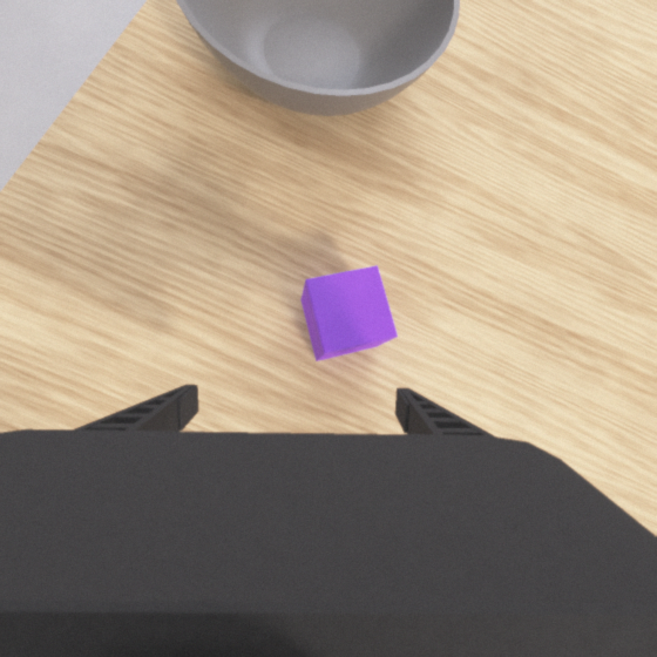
How far is the surface at (593, 81) displaced sideways from the gripper fingers? In inches, please. Roughly is fine. right 8 inches
I want to know the distance between the gripper fingertips and the bowl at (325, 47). In inches, please. Roughly is fine. about 8 inches
how much sideways and how much vertical for the gripper to target the cube
In inches, please. Roughly is fine. right 1 inch, up 1 inch
How far to go forward till I'm level with the cube? In inches, please. Roughly is fine. about 1 inch
What three-part shift, in the hand's frame, reaches the surface at (600, 157)? In inches, please. Roughly is fine. right 7 inches, up 5 inches, forward 5 inches
